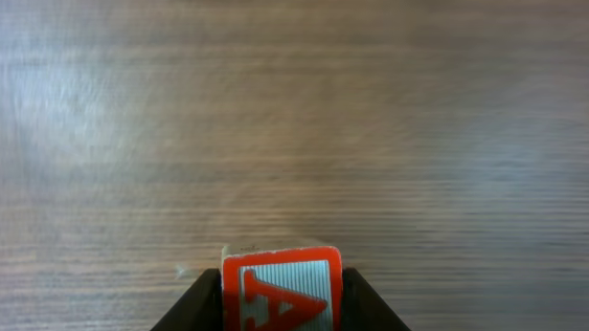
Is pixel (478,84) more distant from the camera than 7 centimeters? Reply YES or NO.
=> YES.
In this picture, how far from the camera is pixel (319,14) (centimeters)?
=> 14.6 centimeters.
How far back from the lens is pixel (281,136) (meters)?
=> 0.151 meters.
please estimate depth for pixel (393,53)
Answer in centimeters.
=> 15.1 centimeters.
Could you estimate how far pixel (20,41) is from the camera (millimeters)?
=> 136 millimeters.
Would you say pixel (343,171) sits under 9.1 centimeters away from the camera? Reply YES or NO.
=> NO.
